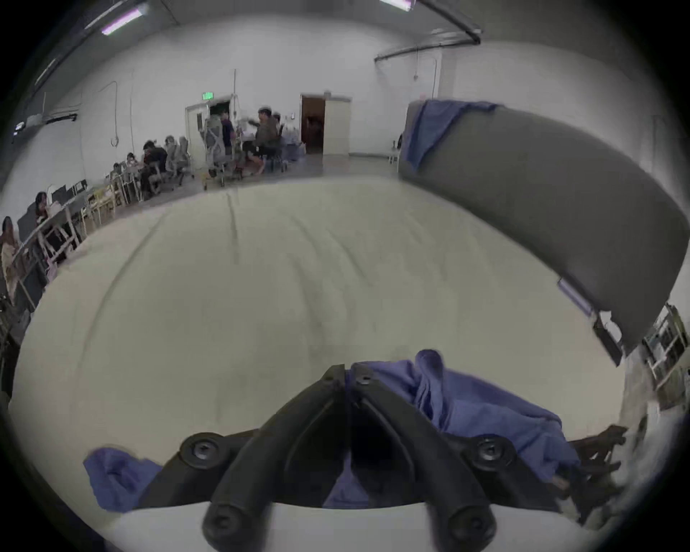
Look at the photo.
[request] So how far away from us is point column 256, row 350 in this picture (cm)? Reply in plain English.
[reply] Approximately 24.5 cm.
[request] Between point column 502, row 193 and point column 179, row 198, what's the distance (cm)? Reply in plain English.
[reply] Around 393.6 cm, point to point.
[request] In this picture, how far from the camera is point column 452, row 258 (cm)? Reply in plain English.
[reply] Around 46.0 cm.
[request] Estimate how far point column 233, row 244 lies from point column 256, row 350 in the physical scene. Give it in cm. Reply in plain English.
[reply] Around 30.2 cm, point to point.
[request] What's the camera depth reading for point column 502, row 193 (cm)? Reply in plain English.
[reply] That's 58.4 cm.
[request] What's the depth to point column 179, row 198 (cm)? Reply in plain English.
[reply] Around 247.5 cm.
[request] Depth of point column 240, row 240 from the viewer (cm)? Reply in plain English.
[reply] Somewhere near 45.3 cm.
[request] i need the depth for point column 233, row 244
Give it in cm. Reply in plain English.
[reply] About 43.9 cm from the camera.
